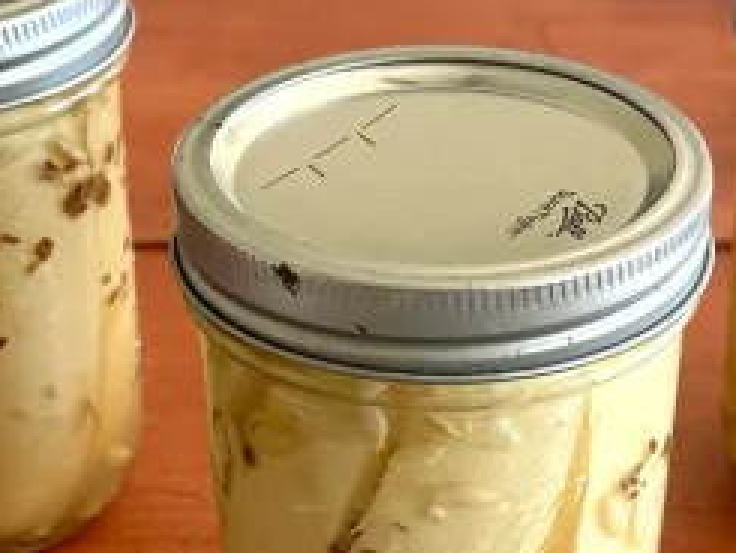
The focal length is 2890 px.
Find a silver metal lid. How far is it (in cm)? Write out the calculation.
Position in the image: (440, 211)
Edges: (175, 211), (704, 217)
Span in the image = sqrt((704 - 175)^2 + (217 - 211)^2) = 529 px
Physical span: about 9.0 cm
Depth = focal length * physical span / span in the image = 2890 * 9.0 / 529 = 49.2 cm
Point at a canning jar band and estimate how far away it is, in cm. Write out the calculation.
Position in the image: (428, 353)
Edges: (187, 305), (668, 341)
Span in the image = sqrt((668 - 187)^2 + (341 - 305)^2) = 482 px
Physical span: about 8.1 cm
Depth = focal length * physical span / span in the image = 2890 * 8.1 / 482 = 48.6 cm
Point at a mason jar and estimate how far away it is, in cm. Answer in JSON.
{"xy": [440, 416], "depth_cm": 48.1}
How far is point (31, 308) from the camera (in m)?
0.58
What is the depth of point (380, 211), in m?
0.49
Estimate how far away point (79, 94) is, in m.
0.56
